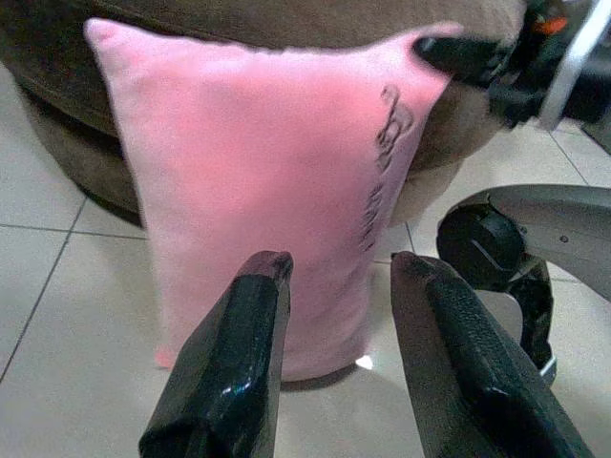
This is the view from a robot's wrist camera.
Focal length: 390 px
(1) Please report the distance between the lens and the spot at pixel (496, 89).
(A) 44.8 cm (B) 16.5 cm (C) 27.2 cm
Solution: (C) 27.2 cm
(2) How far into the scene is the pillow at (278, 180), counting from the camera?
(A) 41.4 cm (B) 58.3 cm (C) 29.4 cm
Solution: (C) 29.4 cm
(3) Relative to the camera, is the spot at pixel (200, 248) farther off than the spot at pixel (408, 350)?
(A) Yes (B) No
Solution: (A) Yes
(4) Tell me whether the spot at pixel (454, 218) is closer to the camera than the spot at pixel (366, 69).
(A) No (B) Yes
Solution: (A) No
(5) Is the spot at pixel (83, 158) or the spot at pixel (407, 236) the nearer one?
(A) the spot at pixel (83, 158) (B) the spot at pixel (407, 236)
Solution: (A) the spot at pixel (83, 158)
